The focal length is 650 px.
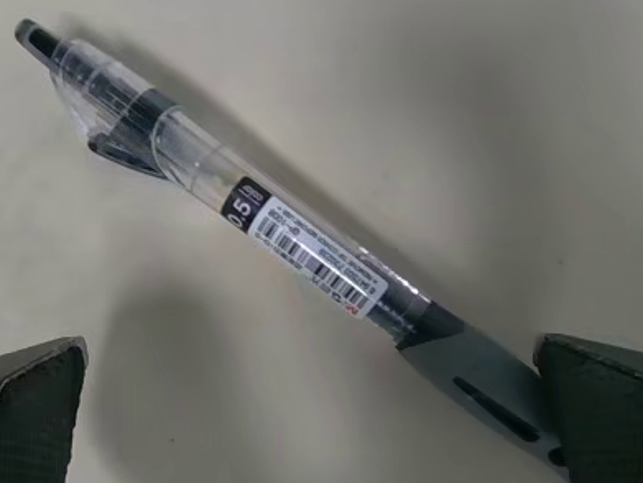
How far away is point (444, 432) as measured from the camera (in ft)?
0.351

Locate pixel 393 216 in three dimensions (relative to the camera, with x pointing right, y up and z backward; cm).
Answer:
(1.3, 0.4, -11.7)

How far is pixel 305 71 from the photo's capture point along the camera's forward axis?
0.124 meters

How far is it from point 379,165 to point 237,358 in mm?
43

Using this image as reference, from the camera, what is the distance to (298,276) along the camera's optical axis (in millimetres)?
113

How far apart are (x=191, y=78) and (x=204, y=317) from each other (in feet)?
0.151

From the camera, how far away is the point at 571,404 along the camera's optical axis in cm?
9.0

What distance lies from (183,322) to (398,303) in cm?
3.7

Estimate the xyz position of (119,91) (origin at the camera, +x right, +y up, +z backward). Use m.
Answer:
(-0.035, 0.026, -0.112)

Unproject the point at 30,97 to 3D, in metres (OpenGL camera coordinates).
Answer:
(-0.056, 0.028, -0.122)

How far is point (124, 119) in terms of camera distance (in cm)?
11.2

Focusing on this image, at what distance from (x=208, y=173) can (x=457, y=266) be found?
0.150ft

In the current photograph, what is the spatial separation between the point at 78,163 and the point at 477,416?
83 millimetres

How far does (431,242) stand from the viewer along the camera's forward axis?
11.6 centimetres

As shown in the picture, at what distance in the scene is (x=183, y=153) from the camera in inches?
4.30

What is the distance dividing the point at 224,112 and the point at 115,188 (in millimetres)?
24

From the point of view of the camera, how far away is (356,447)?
0.106 metres

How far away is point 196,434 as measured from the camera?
105mm
